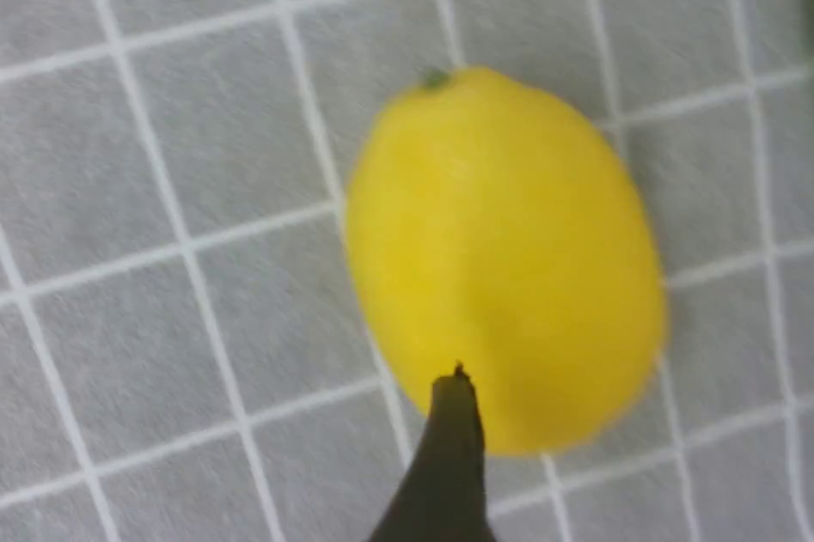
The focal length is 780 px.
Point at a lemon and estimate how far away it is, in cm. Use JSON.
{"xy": [500, 248], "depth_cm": 14.8}
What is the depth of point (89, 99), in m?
0.18
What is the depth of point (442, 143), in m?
0.15
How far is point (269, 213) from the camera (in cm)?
19.4
